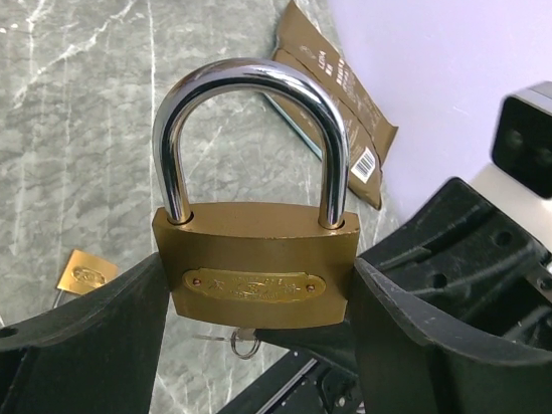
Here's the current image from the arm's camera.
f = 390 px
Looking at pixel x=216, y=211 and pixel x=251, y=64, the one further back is pixel x=216, y=211.
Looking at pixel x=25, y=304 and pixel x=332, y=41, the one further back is pixel x=332, y=41.
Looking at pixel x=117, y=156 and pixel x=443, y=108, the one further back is pixel x=443, y=108.
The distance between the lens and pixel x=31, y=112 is 302 millimetres.
